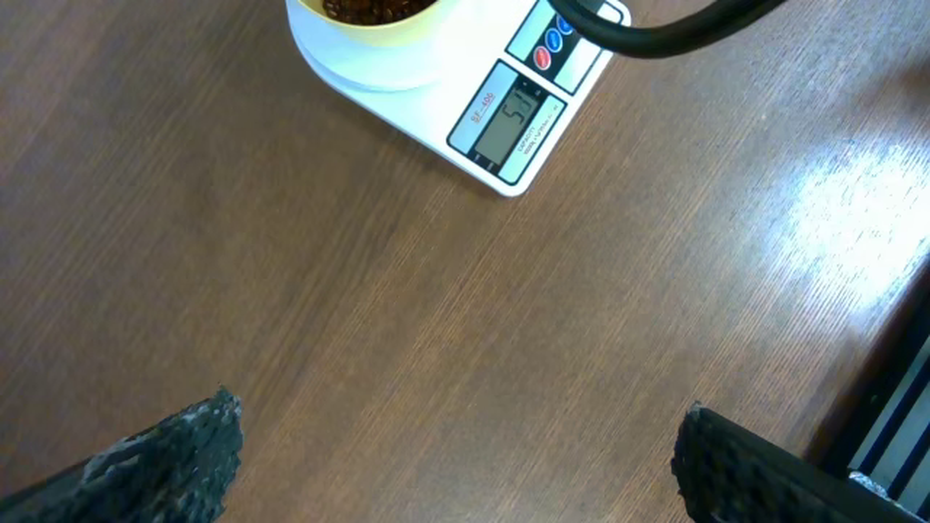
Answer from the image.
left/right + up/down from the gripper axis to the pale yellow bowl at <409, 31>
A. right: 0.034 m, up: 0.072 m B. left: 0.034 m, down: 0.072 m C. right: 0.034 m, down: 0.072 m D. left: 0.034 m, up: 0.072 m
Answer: D
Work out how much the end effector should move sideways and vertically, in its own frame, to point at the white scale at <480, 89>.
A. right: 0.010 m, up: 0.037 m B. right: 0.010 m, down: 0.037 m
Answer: A
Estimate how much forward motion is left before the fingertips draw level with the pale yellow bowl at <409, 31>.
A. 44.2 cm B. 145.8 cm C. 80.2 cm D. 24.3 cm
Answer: D
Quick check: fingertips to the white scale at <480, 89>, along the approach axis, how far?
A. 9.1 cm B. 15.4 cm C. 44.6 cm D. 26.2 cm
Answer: D
